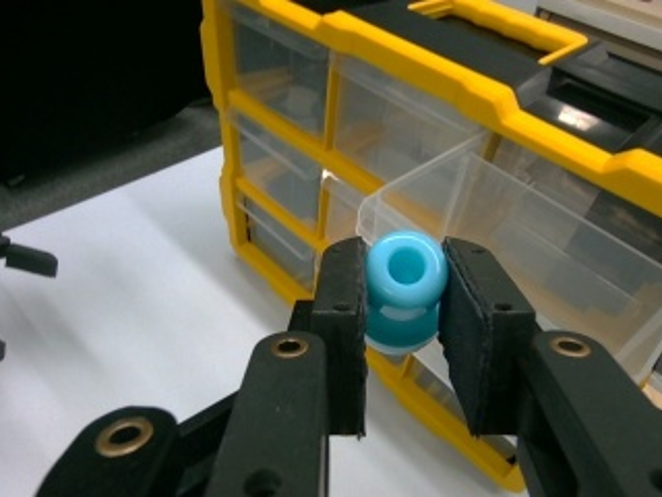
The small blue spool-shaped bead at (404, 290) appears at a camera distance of 9 centimetres.
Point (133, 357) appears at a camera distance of 45 centimetres.
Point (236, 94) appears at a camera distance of 40 centimetres.
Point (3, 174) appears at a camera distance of 143 centimetres.
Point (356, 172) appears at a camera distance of 33 centimetres.
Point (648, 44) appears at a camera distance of 103 centimetres.
